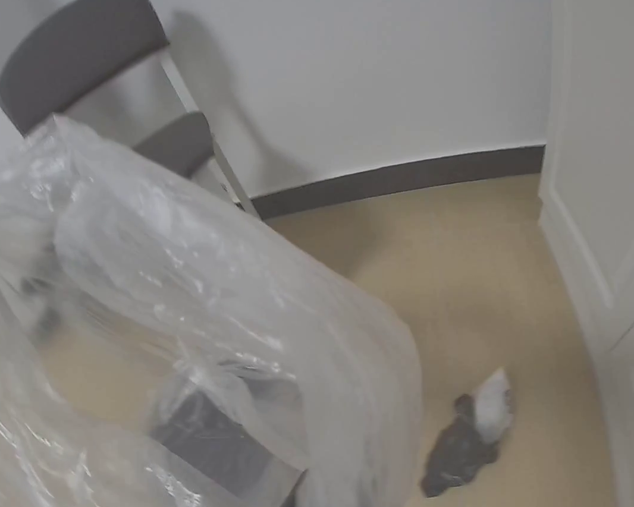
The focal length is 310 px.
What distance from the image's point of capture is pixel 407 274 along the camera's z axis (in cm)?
69.4

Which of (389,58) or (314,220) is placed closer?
(389,58)

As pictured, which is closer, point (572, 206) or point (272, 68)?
point (572, 206)

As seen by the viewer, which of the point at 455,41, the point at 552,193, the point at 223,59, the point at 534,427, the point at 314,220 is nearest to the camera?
the point at 534,427

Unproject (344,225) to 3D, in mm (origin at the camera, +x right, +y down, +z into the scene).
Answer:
(79, -82, 895)

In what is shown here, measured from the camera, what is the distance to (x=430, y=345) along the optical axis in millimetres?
555

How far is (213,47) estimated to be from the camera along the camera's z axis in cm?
68.0

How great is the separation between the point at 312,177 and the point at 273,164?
0.121m

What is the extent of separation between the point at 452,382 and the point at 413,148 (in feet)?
2.004

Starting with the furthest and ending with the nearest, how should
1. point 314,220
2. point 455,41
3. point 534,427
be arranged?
point 314,220, point 455,41, point 534,427

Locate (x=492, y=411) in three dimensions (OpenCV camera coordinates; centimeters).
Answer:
(25.7, 22.3, 36.8)

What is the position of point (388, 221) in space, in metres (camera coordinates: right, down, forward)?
(0.194, -0.089, 0.842)

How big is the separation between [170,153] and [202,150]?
0.258 feet

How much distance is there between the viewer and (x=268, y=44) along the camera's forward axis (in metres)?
0.670

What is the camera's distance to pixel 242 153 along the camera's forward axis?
889mm

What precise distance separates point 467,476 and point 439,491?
5.3 cm

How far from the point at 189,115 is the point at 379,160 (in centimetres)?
50.1

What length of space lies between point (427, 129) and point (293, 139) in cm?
35.6

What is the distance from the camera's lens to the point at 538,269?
0.579 metres

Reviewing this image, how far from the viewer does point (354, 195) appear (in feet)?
3.101

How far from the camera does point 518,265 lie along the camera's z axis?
1.978ft

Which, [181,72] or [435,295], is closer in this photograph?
[435,295]

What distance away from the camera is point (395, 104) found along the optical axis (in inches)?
29.04
